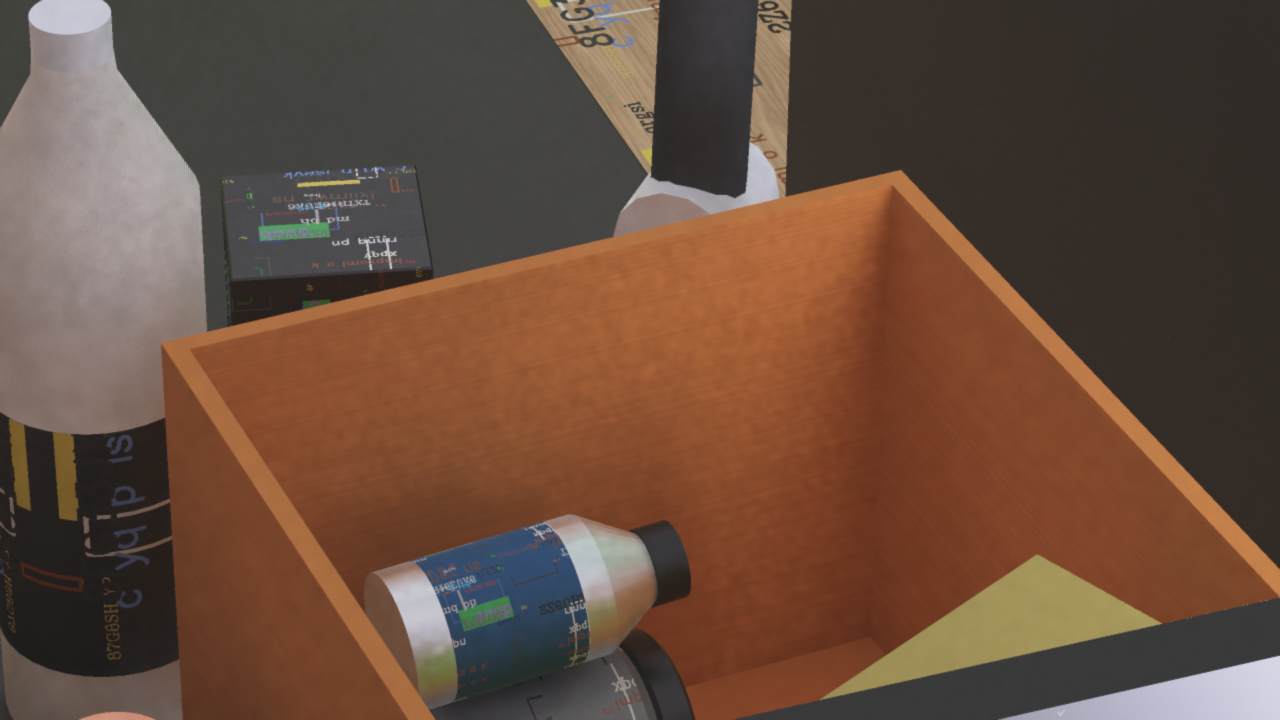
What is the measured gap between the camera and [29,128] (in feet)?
5.52

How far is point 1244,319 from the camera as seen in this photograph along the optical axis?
2.37 meters

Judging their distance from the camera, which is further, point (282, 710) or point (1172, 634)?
point (282, 710)

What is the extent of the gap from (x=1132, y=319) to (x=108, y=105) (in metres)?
0.95

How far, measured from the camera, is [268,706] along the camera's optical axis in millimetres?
1635

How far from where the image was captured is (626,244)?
171.8 cm

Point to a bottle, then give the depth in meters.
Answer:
(522, 603), 1.654 meters

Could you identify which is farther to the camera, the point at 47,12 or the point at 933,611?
the point at 933,611

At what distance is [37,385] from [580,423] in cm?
20.6

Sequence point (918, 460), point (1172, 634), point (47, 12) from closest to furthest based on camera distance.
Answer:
point (1172, 634)
point (47, 12)
point (918, 460)

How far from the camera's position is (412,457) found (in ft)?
5.66

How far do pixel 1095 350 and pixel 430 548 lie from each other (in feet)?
2.89

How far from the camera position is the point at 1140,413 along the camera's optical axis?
2520 millimetres

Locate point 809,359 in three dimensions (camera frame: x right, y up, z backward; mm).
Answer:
(66, 0, -1784)

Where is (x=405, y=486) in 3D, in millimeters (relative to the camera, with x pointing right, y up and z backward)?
(-88, -48, -1732)

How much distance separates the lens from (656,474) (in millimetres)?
1781

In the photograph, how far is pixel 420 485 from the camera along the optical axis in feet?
5.69

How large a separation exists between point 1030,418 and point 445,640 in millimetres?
231
